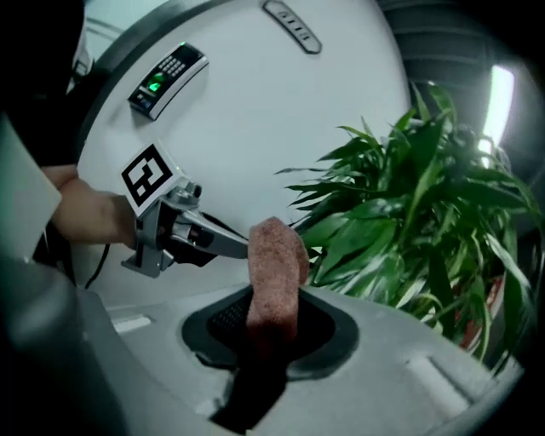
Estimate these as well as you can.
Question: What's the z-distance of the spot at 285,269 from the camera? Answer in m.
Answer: The camera is 0.082 meters from the spot at 285,269.

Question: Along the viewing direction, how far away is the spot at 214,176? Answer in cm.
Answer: Somewhere near 30.3 centimeters.

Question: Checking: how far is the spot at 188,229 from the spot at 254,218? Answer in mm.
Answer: I get 280 millimeters.

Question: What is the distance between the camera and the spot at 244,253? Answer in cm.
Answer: 16.7 centimeters.

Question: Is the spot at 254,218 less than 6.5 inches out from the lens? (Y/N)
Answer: N

